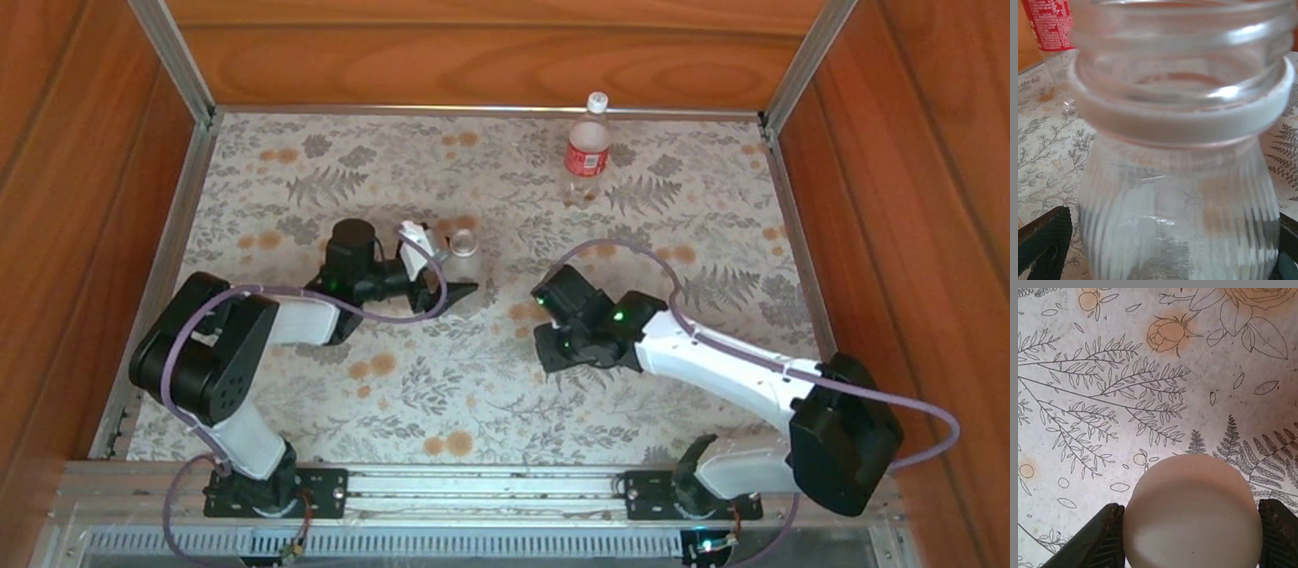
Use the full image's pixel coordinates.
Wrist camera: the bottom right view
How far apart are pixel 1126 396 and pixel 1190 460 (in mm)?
83

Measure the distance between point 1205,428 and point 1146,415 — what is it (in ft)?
0.101

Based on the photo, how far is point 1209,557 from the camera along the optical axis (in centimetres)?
8.7

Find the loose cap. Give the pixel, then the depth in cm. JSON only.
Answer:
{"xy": [1191, 527], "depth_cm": 8.8}

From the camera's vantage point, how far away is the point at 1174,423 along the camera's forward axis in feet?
0.543

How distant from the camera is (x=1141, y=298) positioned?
0.161 m

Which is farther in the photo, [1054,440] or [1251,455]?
[1054,440]

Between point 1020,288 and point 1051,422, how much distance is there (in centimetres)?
7.3

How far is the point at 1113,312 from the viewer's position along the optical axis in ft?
0.540

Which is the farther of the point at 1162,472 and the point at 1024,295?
the point at 1024,295

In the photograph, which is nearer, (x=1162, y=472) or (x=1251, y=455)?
(x=1162, y=472)

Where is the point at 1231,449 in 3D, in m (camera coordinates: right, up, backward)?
(0.037, -0.011, -0.161)

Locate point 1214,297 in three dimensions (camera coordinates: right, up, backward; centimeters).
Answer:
(2.7, 6.3, -15.3)

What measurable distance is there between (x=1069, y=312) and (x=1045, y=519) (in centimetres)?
11.3

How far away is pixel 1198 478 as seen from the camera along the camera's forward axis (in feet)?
0.291

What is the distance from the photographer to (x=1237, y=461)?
16.1 centimetres

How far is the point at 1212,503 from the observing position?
87 mm

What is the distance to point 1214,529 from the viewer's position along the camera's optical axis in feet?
0.285
